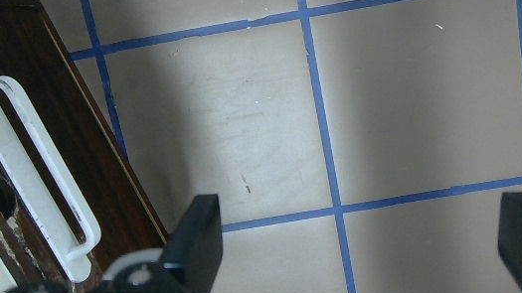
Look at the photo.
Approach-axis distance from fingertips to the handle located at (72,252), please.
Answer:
0.20 m
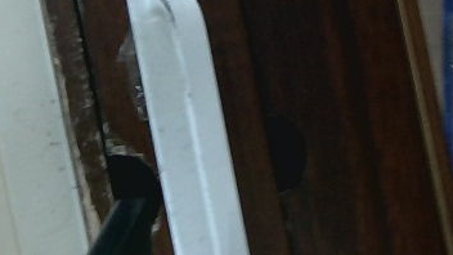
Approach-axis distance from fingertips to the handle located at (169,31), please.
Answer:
0.12 m
